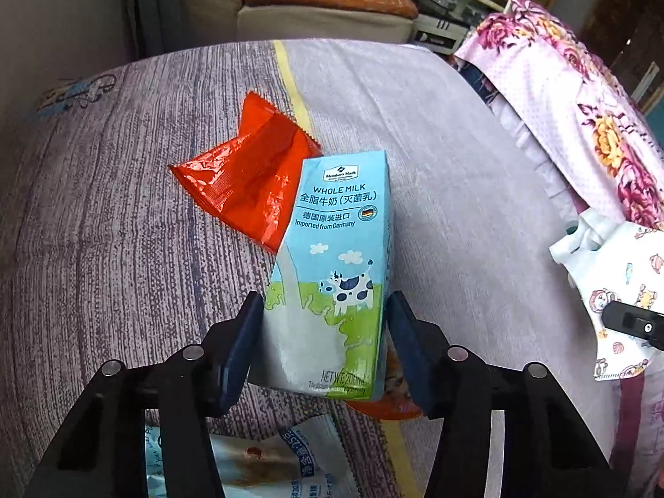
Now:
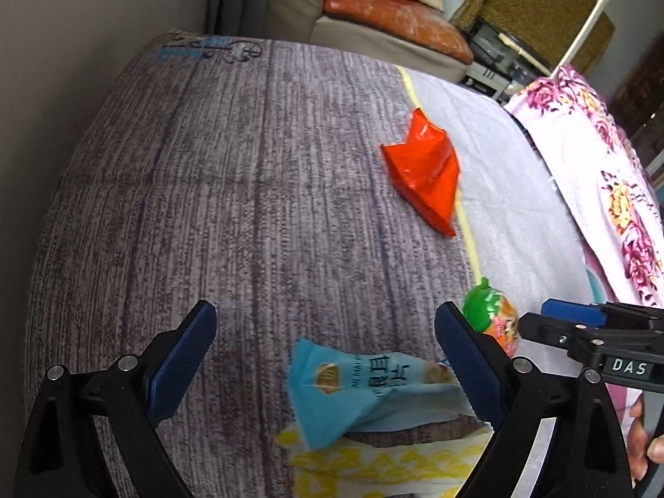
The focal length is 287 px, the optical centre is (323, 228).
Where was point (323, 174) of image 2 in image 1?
[136, 215]
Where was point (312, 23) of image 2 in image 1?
[234, 16]
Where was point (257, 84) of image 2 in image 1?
[99, 125]
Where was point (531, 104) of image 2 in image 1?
[485, 44]
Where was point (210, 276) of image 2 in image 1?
[53, 343]
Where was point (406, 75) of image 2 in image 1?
[281, 48]
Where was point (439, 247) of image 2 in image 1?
hidden
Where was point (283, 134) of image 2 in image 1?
[109, 177]
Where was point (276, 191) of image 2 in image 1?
[93, 248]
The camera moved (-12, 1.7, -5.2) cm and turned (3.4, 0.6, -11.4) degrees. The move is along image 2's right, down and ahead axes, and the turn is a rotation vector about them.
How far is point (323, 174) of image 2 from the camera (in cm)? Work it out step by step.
Same point in image 1: (136, 215)
Lens distortion: too large to triangulate
Depth: about 21.1 cm
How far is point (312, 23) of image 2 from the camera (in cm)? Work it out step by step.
Same point in image 1: (234, 16)
Lens distortion: too large to triangulate
Depth: about 78.2 cm
